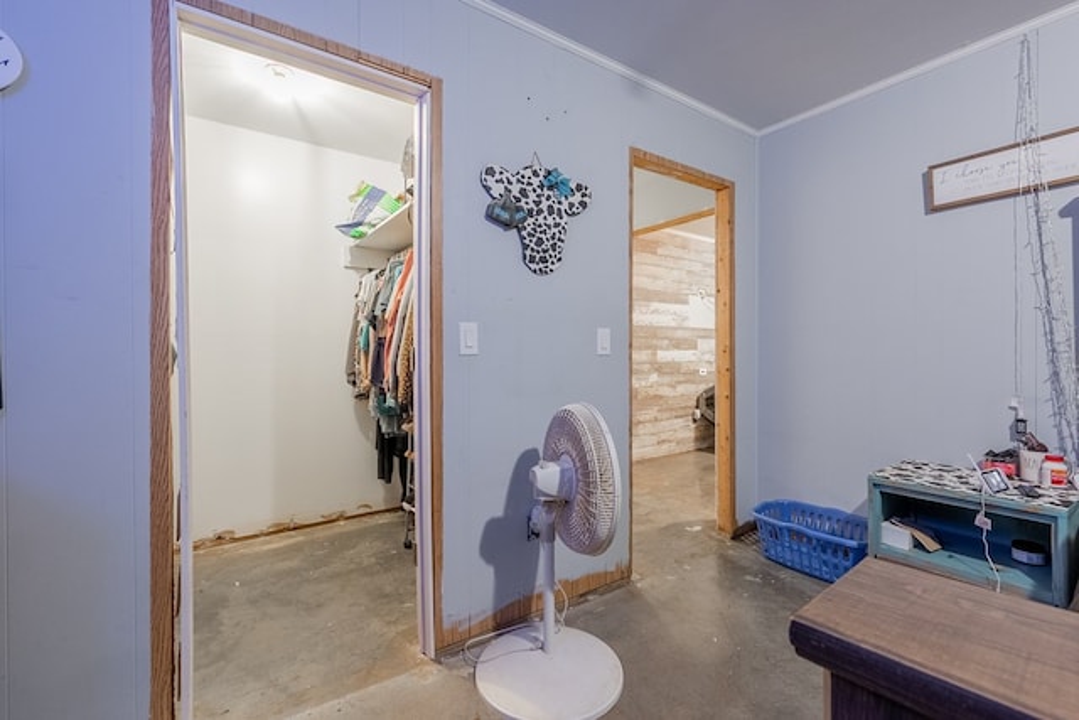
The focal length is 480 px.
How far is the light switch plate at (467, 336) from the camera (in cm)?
175.0
